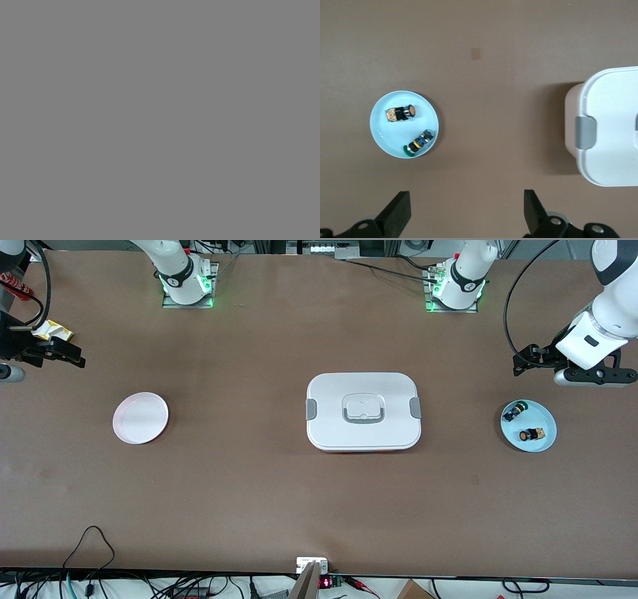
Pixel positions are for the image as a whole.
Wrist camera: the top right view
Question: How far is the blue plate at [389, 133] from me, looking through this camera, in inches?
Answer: 21.1

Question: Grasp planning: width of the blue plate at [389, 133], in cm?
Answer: 18.9

